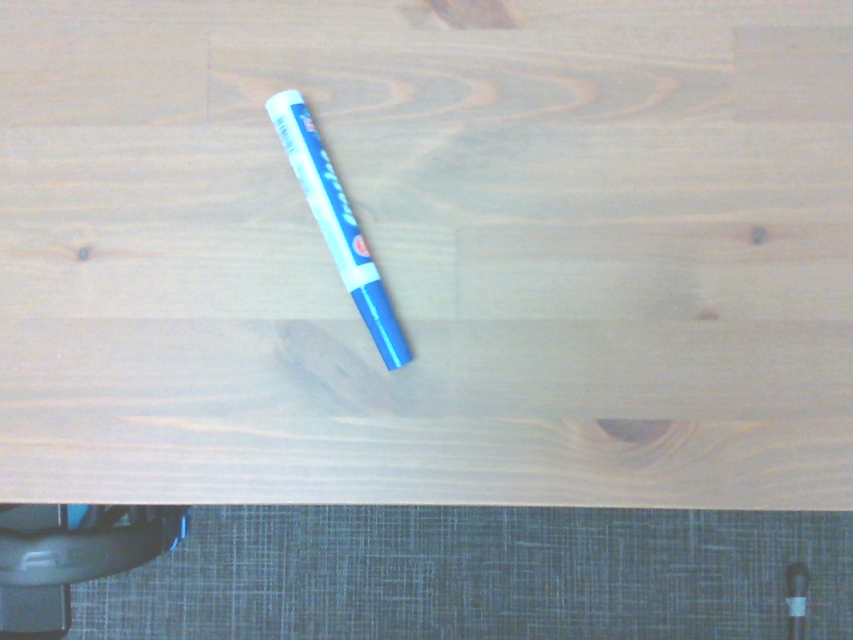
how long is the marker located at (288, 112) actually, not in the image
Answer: Somewhere around 13.6 cm.
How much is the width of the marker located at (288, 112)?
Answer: That'd be about 1.6 cm.
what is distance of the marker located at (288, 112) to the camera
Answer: Close to 36.8 cm.
